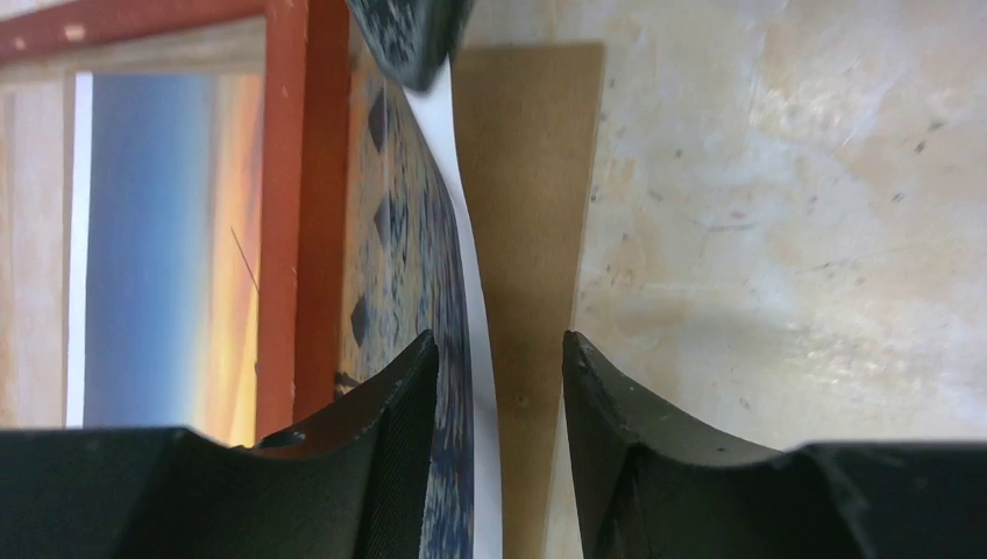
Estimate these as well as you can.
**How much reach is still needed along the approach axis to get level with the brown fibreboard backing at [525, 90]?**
about 71mm

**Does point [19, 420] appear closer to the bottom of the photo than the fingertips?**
yes

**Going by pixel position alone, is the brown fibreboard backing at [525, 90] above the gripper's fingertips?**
yes

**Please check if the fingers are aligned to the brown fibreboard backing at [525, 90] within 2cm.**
no

